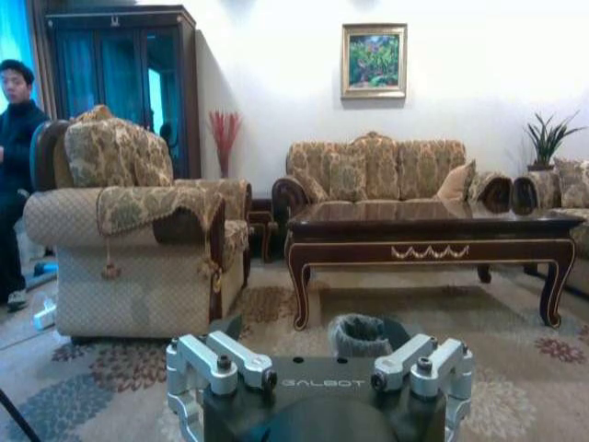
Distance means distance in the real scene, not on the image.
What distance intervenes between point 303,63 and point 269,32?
1.604 ft

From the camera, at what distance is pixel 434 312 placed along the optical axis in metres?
1.950

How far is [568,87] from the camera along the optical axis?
11.309 ft

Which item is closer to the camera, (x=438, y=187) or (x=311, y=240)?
(x=311, y=240)

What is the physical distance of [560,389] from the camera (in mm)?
1272

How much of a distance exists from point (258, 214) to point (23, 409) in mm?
1964

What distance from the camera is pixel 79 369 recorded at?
1468 mm

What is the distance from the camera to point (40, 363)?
4.967 ft

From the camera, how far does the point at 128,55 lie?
3.286 meters

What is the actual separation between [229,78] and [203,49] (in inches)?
15.96

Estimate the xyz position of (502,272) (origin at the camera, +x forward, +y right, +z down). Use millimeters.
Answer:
(2600, 1782, 334)

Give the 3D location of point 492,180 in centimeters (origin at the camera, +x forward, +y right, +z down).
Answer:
(259.3, 169.4, -27.0)

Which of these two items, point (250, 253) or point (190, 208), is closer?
point (190, 208)

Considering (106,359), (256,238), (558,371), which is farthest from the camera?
(256,238)

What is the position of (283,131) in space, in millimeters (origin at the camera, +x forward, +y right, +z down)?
(3665, -180, -830)

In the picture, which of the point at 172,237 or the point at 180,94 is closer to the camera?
the point at 172,237

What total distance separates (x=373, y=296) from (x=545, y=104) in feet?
9.953

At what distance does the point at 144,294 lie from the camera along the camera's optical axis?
1.597 metres

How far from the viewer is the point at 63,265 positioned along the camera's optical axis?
1.560m

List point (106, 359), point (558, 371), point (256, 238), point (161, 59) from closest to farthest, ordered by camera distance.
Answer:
point (558, 371) < point (106, 359) < point (256, 238) < point (161, 59)

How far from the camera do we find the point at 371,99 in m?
3.593

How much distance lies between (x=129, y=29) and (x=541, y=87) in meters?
4.683

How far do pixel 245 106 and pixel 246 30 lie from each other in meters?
0.658
